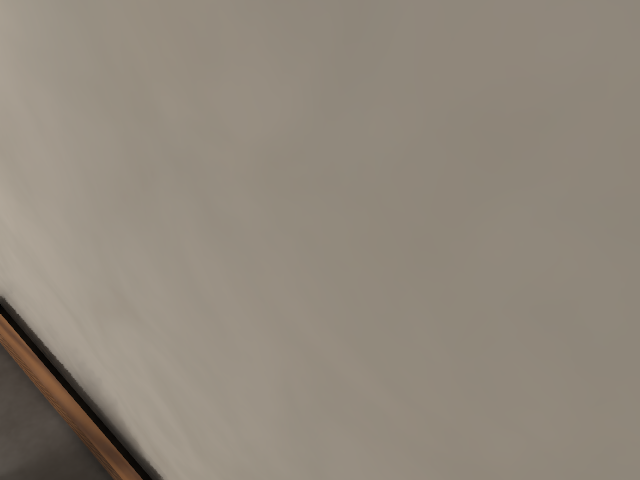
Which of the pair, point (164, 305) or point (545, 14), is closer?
point (545, 14)

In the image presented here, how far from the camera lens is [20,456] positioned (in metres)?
2.05

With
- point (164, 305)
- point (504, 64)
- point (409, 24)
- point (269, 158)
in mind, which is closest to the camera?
point (504, 64)

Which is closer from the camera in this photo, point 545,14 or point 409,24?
point 545,14

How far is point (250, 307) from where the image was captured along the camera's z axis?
66.2cm

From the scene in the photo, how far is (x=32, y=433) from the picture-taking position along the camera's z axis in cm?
211.8

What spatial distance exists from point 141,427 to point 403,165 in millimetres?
1607

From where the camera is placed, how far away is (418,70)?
325 millimetres

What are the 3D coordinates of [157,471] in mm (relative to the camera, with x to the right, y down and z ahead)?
(-649, 925, 1887)

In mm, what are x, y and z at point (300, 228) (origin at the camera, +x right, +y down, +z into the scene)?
(-21, -12, 498)

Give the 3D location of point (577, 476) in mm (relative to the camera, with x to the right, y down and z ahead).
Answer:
(227, 209, 417)

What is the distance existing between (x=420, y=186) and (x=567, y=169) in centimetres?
10.8

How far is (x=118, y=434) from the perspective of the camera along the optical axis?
2.07 meters

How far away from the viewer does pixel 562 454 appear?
41.6 centimetres

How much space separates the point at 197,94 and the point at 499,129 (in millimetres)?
322

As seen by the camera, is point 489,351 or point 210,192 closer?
point 489,351

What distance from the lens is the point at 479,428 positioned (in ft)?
1.55

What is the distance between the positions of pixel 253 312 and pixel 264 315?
0.95 inches

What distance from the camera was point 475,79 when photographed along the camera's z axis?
0.30 metres

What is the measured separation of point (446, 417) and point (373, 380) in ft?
0.30

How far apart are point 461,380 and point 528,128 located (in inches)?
10.15

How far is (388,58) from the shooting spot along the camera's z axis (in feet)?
1.10

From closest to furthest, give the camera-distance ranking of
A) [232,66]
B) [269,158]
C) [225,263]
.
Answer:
[232,66], [269,158], [225,263]
